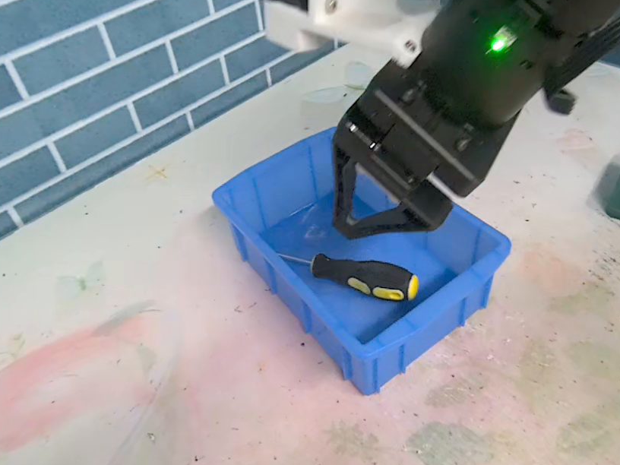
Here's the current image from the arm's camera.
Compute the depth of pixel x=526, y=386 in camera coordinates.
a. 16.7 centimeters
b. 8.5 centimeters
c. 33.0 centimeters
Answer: c
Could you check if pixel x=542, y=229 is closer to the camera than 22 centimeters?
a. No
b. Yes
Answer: a
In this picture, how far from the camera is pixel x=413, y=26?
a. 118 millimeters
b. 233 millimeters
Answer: b
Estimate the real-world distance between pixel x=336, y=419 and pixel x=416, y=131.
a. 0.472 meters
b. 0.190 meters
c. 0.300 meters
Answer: b
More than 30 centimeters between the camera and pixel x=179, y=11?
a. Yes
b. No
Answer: a
